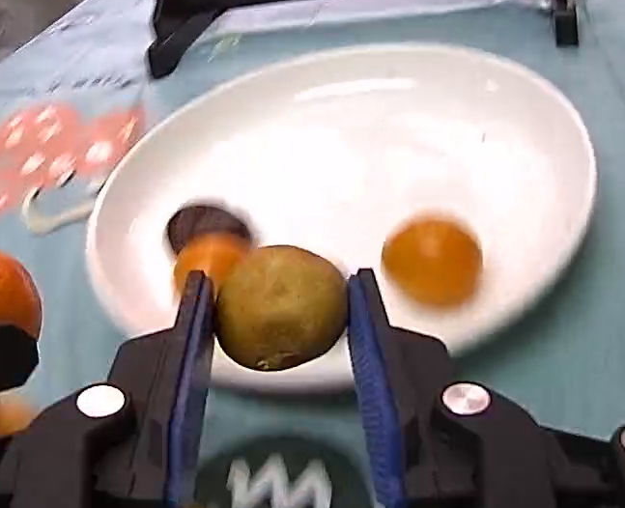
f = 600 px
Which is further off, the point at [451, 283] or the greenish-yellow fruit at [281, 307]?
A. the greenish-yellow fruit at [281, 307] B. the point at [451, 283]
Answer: B
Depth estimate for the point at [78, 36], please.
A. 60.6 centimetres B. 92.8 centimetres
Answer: A
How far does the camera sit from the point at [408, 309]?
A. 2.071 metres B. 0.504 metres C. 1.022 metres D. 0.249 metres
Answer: D
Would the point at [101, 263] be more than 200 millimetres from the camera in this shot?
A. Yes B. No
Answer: A
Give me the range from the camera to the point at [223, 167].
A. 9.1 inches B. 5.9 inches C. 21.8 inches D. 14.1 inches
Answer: D
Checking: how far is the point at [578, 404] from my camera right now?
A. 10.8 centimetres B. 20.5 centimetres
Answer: B
